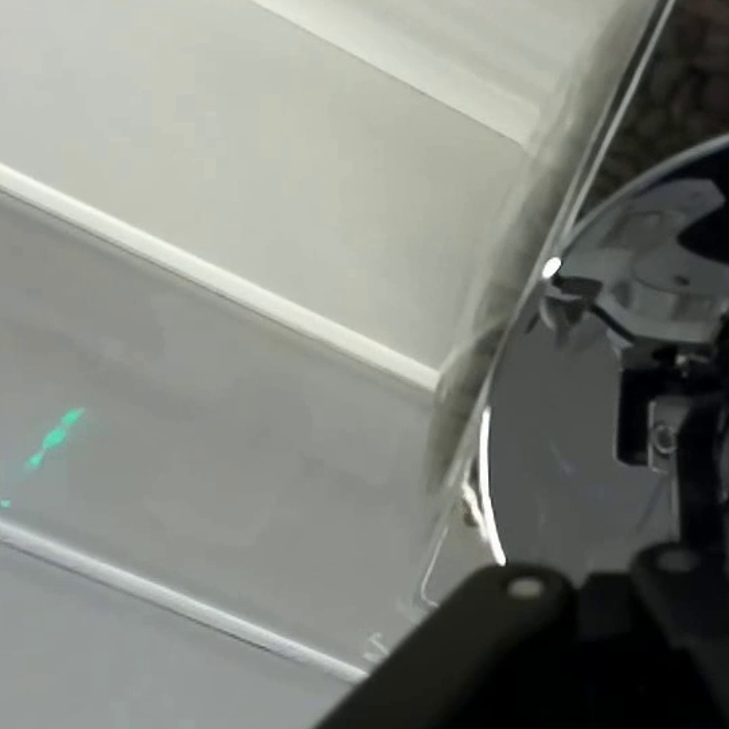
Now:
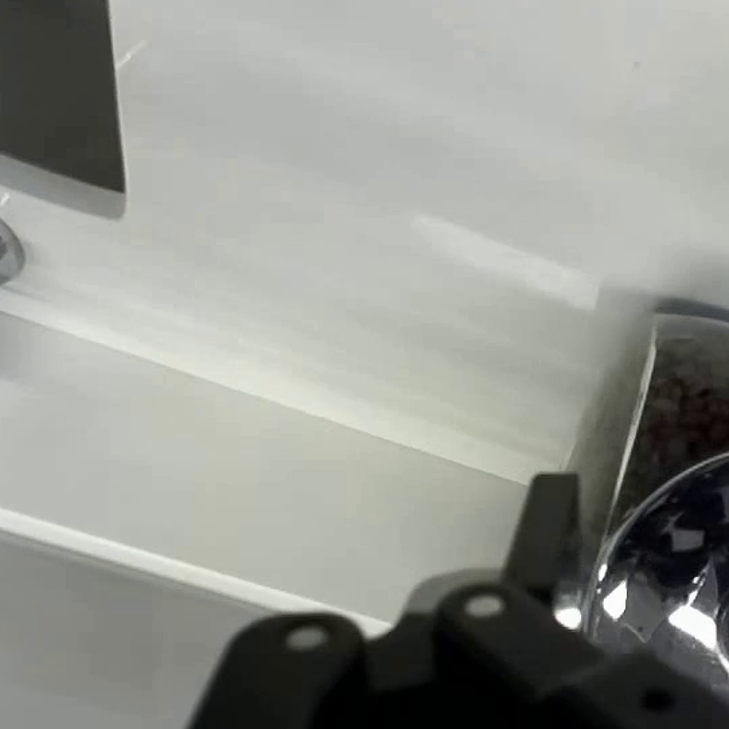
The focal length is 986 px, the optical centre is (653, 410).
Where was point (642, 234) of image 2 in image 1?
out of view
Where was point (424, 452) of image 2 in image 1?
[403, 83]
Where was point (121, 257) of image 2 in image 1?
out of view
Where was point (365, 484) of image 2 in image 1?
[309, 114]
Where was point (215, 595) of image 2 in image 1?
[78, 233]
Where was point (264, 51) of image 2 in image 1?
out of view
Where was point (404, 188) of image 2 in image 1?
out of view
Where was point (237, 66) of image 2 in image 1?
out of view
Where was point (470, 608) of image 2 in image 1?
on the gripper
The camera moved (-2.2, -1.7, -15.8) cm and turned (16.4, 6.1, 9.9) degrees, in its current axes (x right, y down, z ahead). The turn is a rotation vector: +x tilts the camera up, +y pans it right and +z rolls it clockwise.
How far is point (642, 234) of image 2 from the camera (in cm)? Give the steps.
In image 1: out of view, so can't triangulate
Depth by eye ≈ 40.9 cm
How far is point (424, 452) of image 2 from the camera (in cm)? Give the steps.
In image 1: (403, 83)
Lens distortion: small
Without the rotation = (403, 83) rotated by (-16.4, -6.1, -9.9) degrees = (273, 425)
Parallax in x = 273 - 424 = -151 px
Pixels from centre = 273 - 653 = -380 px
Depth = (focal length * move right - pixels from centre * move ahead) / parallax = (986 * (-2.2) - (-380) * (-15.8)) / (-151) = (-2169.2 - 6004) / (-151) = -8173.2 / (-151) = 54.1 cm
